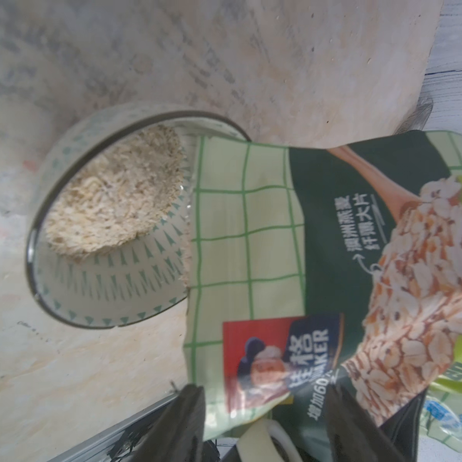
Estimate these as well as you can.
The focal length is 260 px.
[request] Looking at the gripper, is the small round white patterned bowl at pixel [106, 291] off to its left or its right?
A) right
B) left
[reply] B
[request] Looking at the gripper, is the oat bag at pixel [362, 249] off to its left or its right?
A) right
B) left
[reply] A
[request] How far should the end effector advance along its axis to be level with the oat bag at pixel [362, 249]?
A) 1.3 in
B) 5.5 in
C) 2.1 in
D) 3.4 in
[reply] A
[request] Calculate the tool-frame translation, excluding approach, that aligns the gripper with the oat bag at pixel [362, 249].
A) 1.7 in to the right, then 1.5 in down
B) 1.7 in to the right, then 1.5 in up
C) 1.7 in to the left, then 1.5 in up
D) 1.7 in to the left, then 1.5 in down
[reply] B
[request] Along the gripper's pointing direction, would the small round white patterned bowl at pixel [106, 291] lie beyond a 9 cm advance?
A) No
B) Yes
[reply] A
